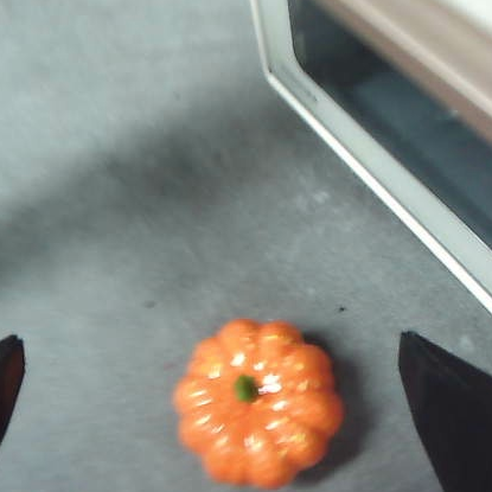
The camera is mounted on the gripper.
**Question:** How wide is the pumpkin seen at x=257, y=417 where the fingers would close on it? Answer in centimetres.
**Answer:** Approximately 8.2 cm.

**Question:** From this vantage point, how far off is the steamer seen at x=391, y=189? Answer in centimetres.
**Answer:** 31.2 cm.

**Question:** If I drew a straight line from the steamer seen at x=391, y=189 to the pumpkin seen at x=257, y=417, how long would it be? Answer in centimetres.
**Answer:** roughly 15.1 cm

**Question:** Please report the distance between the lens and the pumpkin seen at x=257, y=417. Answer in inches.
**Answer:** That's 10.0 in.

